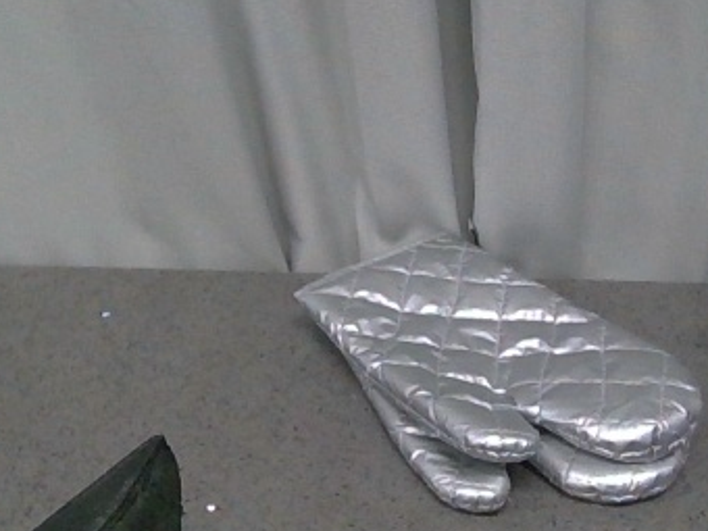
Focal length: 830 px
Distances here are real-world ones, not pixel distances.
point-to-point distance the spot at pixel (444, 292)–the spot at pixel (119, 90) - 28.1 cm.
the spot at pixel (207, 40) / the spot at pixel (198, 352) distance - 22.0 cm.
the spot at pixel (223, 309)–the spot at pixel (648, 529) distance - 35.3 cm.
